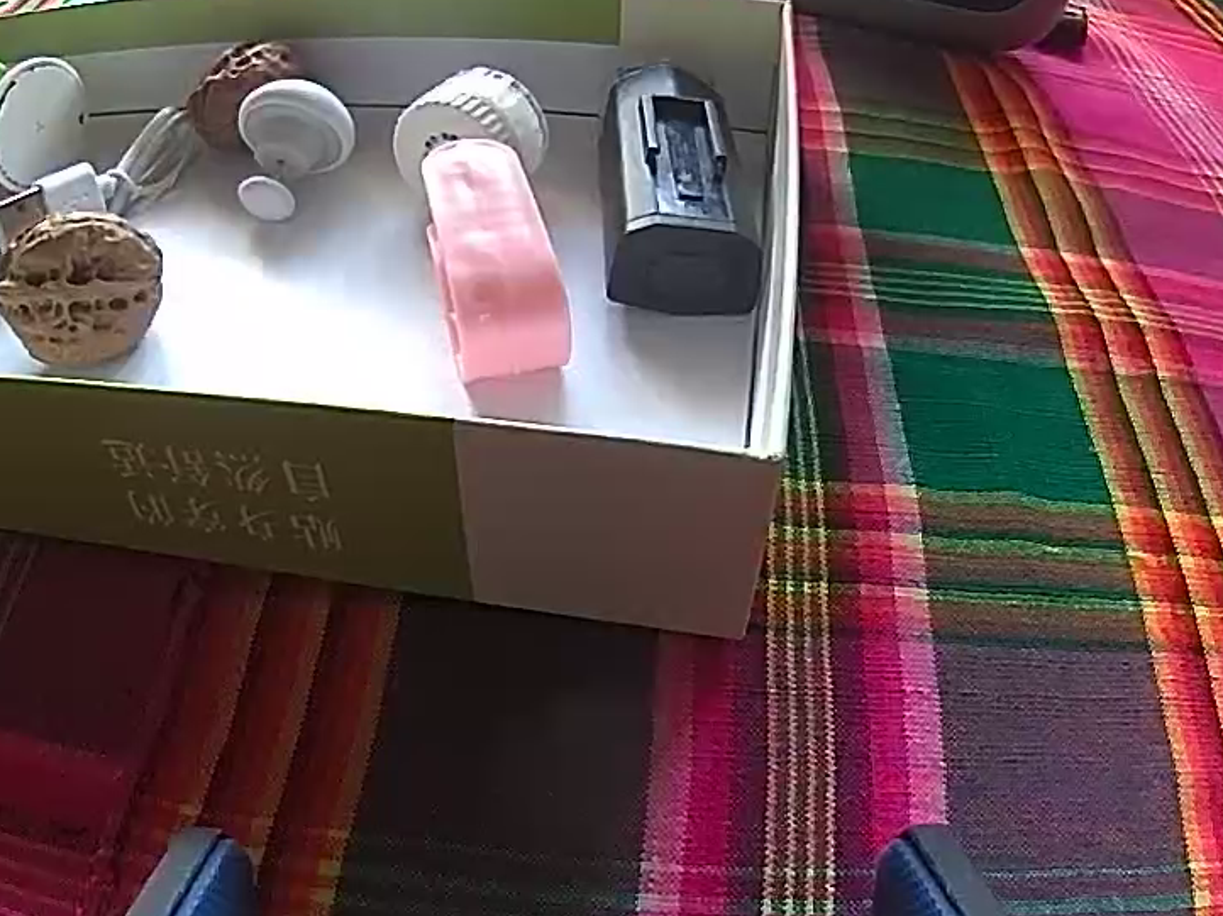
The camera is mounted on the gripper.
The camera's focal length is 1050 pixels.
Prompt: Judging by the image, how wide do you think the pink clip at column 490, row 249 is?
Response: Something like 19 mm.

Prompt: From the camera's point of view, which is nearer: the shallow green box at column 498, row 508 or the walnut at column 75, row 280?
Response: The shallow green box is the nearer one.

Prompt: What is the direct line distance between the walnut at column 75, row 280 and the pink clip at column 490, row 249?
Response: approx 74 mm

